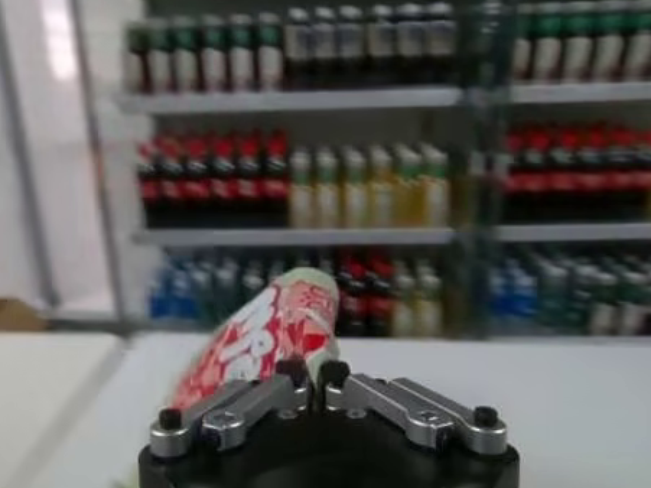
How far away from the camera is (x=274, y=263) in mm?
1448

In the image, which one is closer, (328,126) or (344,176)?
(344,176)

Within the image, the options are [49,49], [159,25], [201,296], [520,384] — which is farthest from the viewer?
[49,49]

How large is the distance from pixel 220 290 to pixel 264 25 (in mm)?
716

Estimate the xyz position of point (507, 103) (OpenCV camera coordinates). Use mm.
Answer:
(417, -325, 1144)

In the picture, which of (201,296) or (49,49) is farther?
(49,49)

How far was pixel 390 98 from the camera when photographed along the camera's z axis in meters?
1.201

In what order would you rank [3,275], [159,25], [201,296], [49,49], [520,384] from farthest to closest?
1. [3,275]
2. [49,49]
3. [201,296]
4. [159,25]
5. [520,384]

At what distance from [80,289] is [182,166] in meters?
1.062

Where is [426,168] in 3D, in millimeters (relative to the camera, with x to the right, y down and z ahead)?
(262, -199, 1290)

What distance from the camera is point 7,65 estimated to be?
5.495 ft

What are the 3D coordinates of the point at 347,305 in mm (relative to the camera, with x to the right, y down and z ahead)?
(57, 175, 1365)

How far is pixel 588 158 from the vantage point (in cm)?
129.0

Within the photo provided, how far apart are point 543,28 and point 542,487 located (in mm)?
1153

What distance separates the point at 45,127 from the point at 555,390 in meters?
1.896

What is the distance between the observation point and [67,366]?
0.555m

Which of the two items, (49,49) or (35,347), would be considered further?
(49,49)

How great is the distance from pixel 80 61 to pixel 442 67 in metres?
0.885

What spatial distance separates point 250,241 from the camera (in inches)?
50.74

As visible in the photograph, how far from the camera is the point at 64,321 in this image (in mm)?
1965

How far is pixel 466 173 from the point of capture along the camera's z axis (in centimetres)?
122.3

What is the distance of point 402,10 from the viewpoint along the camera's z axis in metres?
1.203
